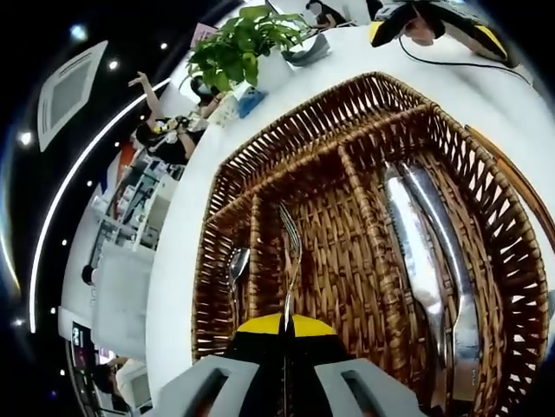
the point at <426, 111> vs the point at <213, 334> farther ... The point at <213, 334>
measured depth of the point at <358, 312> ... 10.6 cm
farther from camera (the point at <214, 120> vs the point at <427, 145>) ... The point at <214, 120>
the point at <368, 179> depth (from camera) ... 13.6 cm
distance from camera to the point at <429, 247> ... 9.2 cm
